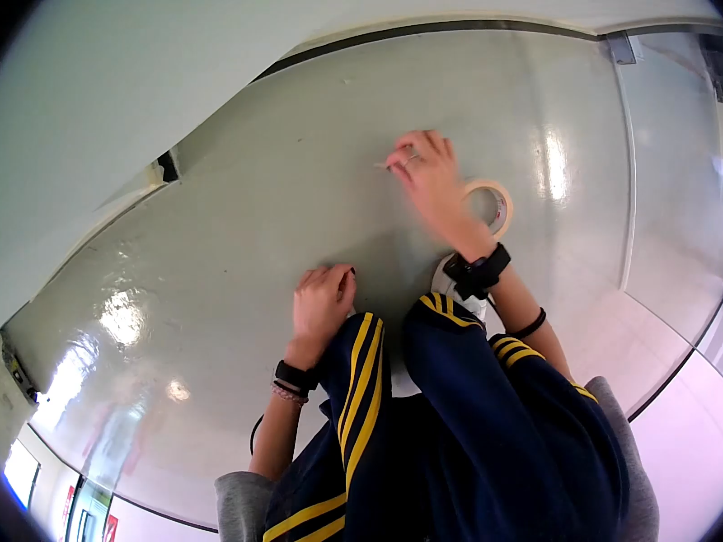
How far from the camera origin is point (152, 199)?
333mm

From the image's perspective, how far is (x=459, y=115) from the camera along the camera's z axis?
336 mm

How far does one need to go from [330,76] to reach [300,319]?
0.327 metres

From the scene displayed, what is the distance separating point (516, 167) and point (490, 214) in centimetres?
9.4

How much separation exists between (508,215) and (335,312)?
0.293m

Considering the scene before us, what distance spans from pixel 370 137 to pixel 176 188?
0.969ft

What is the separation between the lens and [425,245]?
1.336ft

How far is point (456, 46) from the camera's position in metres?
0.288

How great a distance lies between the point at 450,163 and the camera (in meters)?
0.294

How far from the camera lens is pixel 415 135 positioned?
0.955 ft

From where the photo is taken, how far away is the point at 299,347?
1.145 feet

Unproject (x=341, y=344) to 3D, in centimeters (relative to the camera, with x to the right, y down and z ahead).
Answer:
(-2.5, 9.2, 33.9)

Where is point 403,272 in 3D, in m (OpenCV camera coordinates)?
(0.064, 0.003, 0.422)

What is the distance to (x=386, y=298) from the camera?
1.442ft

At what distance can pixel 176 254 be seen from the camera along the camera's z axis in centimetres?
38.8

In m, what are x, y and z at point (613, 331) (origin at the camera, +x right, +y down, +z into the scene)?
(0.719, 0.185, 0.536)
